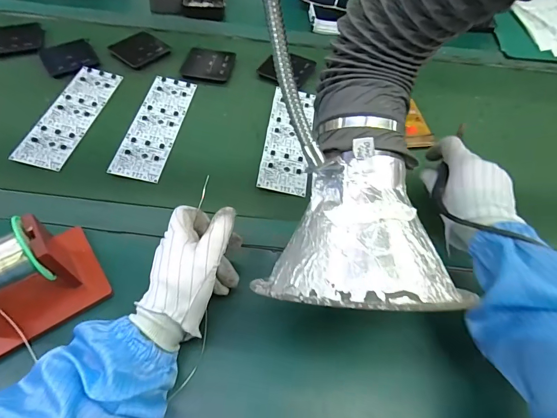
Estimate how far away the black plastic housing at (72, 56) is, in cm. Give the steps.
Edges: (43, 65), (94, 51)
Real span ≈ 8.9 cm
Span in pixels = √((94 - 43)² + (65 - 51)²) = 53 px
Focal length ≈ 370 px
Depth = focal length × real span / span in pixels = 370 × 8.9 / 53 = 62.1 cm
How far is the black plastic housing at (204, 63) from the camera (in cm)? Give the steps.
Edges: (184, 62), (233, 69)
Real span ≈ 8.6 cm
Span in pixels = √((233 - 184)² + (69 - 62)²) = 49 px
Depth = focal length × real span / span in pixels = 370 × 8.6 / 49 = 64.9 cm
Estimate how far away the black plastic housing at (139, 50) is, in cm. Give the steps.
Edges: (107, 47), (170, 51)
Real span ≈ 11.0 cm
Span in pixels = √((170 - 107)² + (51 - 47)²) = 63 px
Depth = focal length × real span / span in pixels = 370 × 11.0 / 63 = 64.6 cm
